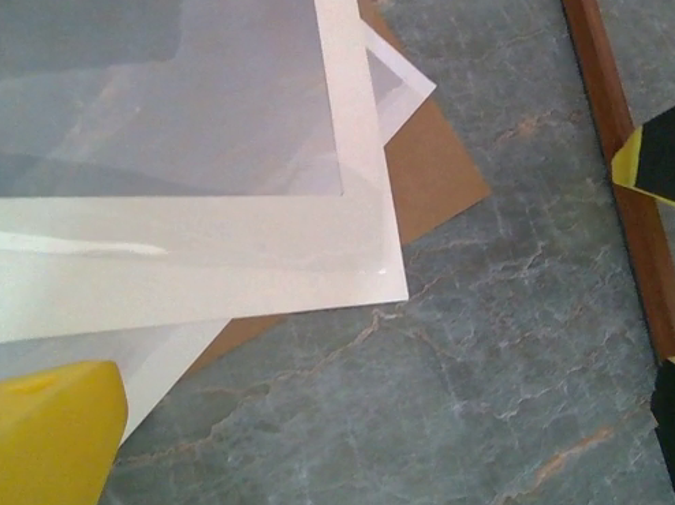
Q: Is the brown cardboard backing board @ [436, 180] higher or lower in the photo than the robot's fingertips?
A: higher
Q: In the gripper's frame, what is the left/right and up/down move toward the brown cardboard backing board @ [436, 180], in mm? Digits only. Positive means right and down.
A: (25, 43)
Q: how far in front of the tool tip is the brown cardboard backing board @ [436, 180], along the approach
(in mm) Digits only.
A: 178
